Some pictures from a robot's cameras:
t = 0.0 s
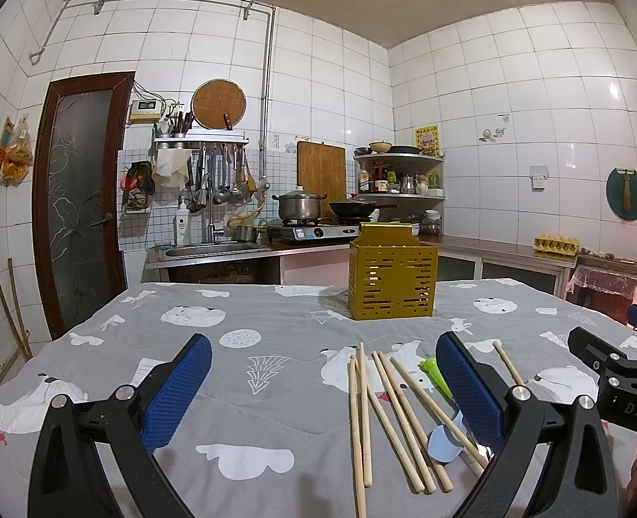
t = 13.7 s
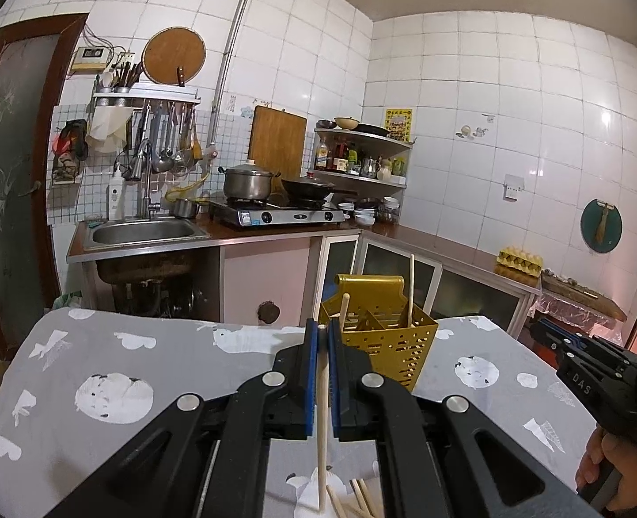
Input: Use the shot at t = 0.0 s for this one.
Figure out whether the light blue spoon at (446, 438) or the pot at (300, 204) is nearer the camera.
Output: In the depth comparison of the pot at (300, 204) and the light blue spoon at (446, 438), the closer one is the light blue spoon.
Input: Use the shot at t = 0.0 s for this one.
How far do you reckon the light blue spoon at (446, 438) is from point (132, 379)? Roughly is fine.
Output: A string stretched from the light blue spoon at (446, 438) to point (132, 379) would measure 34 centimeters.
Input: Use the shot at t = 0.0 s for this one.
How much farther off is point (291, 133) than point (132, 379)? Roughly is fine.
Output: The range offset of point (291, 133) beyond point (132, 379) is 157 centimeters.
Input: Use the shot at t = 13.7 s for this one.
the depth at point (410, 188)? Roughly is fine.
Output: From where the picture was taken, point (410, 188) is about 199 centimeters away.
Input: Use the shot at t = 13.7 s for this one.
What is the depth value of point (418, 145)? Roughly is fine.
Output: In camera coordinates, point (418, 145) has a depth of 188 centimeters.
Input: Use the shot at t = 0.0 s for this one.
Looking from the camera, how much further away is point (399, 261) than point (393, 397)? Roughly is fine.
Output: The offset in depth of point (399, 261) relative to point (393, 397) is 21 centimeters.
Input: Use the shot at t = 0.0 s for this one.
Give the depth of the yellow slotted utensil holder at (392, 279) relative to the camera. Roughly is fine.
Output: From the lens, the yellow slotted utensil holder at (392, 279) is about 46 centimeters away.
